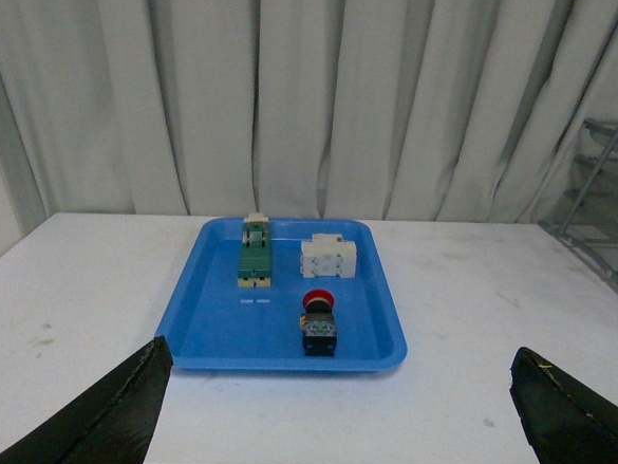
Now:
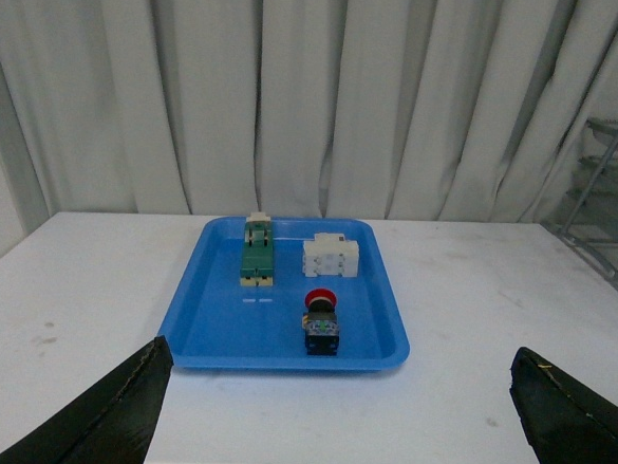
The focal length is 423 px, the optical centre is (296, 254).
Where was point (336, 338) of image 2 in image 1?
[333, 339]
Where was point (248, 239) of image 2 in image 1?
[246, 240]
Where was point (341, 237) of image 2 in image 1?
[339, 237]
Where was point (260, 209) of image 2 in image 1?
[258, 210]
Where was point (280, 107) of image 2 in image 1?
[278, 107]
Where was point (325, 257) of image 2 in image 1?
[323, 258]
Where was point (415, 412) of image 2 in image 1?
[413, 413]
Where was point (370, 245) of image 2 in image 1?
[368, 246]
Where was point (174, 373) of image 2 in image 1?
[173, 374]
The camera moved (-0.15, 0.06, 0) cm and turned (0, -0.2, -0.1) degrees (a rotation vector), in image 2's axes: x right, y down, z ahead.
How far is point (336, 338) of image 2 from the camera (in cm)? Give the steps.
Same point in image 1: (333, 339)
Lens distortion: small
Corrected for the turn = (333, 339) rotated by (0, 0.2, 0.1) degrees = (334, 339)
Disparity in x = 334 - 336 = -2 px, too small to triangulate
Depth by eye: about 44.9 cm
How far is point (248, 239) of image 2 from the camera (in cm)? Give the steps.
Same point in image 1: (246, 240)
Lens distortion: small
Corrected for the turn = (246, 240) rotated by (0, 0.2, 0.1) degrees = (248, 240)
Disparity in y = 240 - 239 = 1 px, too small to triangulate
Depth by eye: about 61.1 cm
